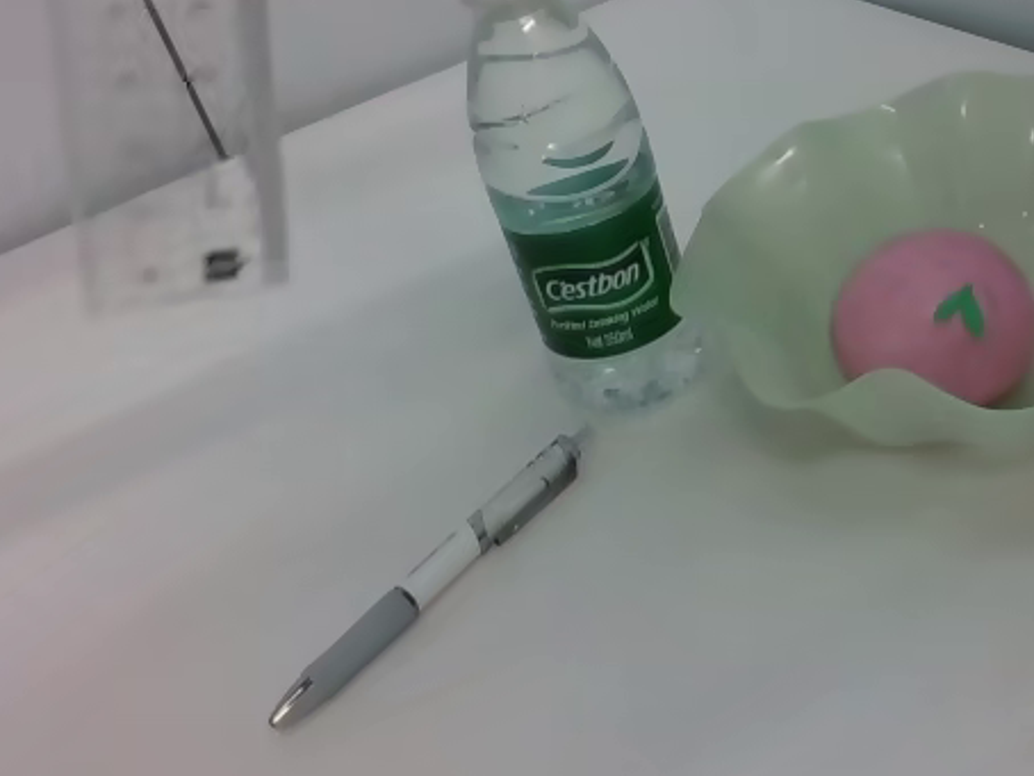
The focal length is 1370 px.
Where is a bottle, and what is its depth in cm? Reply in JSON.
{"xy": [563, 149], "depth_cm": 45.9}
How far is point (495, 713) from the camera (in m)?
0.402
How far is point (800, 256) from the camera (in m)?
0.526
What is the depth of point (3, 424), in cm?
62.4
